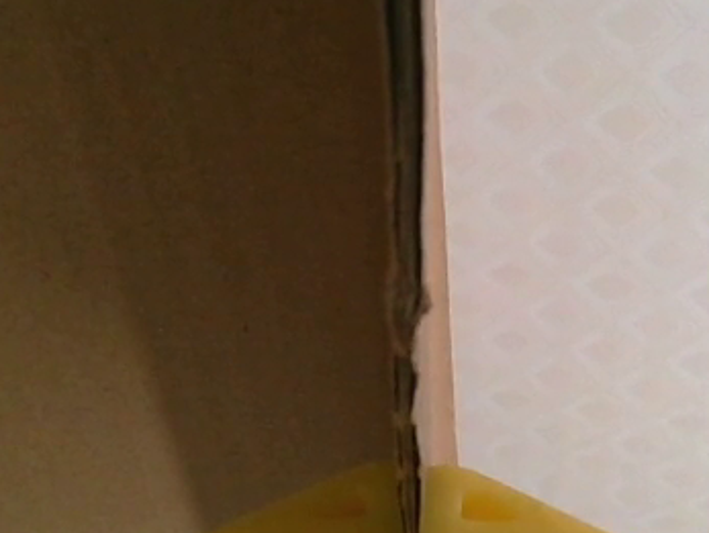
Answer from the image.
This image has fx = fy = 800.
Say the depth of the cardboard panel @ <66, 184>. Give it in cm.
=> Roughly 10.5 centimetres.
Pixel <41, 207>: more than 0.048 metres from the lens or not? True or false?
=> True.
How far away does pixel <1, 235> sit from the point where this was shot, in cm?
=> Roughly 11.1 centimetres.
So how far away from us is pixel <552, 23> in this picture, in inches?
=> Roughly 18.5 inches.
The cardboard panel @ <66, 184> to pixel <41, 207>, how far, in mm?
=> Roughly 5 millimetres.
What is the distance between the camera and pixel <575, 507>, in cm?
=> Roughly 71.0 centimetres.
